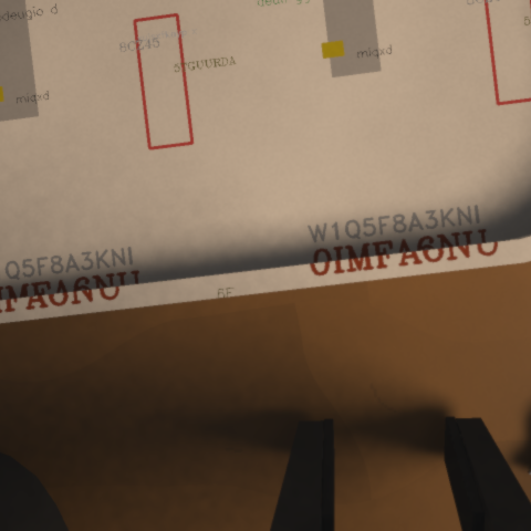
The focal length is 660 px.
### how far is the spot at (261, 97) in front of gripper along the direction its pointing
0.027 meters

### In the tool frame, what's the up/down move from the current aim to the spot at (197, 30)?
0.087 meters up

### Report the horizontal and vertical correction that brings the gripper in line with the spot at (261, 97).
0.029 meters to the left and 0.073 meters up

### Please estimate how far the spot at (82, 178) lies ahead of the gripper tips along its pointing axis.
0.022 meters

